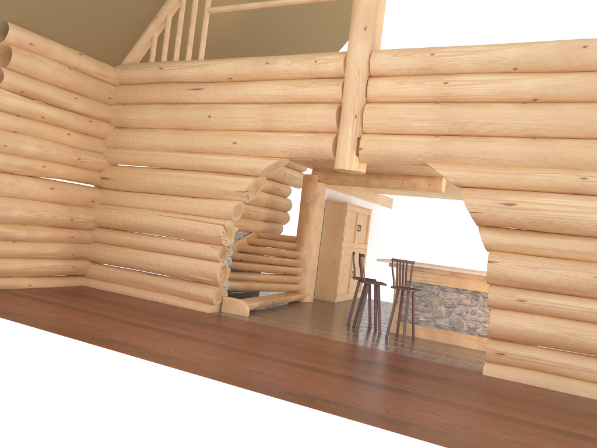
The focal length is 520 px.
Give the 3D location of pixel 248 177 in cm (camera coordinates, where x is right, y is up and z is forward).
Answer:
(-86, 80, 891)

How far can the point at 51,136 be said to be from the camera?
927 cm

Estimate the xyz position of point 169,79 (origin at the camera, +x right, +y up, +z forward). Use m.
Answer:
(-2.44, 2.74, 9.81)

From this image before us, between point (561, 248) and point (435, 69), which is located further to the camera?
point (435, 69)

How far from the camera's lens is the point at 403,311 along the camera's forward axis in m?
9.16

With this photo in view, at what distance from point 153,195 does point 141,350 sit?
453cm

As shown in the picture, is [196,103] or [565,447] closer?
[565,447]

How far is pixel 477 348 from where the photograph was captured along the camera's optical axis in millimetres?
8489

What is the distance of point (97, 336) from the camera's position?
630 cm

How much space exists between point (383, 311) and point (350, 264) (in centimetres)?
175

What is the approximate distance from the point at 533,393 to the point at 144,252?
6878 millimetres

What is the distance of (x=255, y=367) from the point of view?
227 inches

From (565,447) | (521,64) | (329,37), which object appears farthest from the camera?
(329,37)

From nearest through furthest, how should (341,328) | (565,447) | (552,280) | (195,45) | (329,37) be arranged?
1. (565,447)
2. (552,280)
3. (341,328)
4. (195,45)
5. (329,37)

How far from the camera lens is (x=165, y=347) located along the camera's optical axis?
244 inches

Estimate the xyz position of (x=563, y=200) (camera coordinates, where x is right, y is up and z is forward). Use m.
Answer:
(3.36, 0.30, 6.56)

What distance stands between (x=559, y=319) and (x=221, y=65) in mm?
6704

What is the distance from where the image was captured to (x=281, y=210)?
1332 centimetres

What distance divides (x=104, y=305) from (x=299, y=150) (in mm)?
4044

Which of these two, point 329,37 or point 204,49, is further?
point 329,37

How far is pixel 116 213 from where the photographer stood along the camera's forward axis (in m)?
9.95

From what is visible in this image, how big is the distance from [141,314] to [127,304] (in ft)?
2.93

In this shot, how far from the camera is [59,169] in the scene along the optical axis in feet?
31.2
